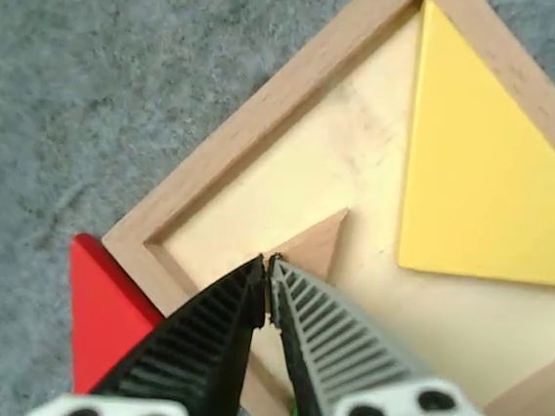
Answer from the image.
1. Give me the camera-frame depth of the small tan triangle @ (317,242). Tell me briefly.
It's roughly 0.124 metres from the lens.
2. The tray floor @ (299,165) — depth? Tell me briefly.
Estimated at 0.127 metres.
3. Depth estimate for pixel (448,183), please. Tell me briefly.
Looks like 0.114 metres.
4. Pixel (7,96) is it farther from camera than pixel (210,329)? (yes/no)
Yes.
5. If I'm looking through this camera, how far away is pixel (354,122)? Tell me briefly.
It's about 0.123 metres away.
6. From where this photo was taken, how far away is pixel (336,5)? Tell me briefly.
Pixel (336,5) sits about 0.121 metres away.
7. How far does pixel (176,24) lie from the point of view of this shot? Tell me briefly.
Somewhere near 0.128 metres.
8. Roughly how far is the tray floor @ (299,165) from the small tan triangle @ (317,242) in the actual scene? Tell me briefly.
I get 0.023 metres.
